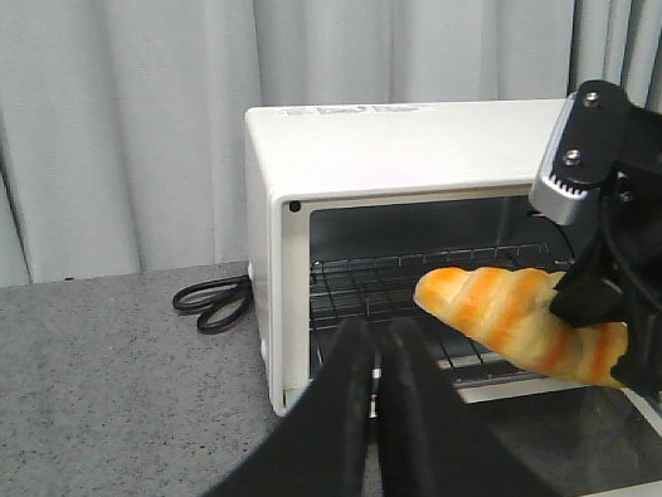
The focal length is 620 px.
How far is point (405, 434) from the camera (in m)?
0.078
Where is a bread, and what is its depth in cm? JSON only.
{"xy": [495, 306], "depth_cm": 42.1}
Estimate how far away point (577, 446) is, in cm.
46.0
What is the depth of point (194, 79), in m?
0.623
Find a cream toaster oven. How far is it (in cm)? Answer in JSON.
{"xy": [369, 196], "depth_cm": 39.9}
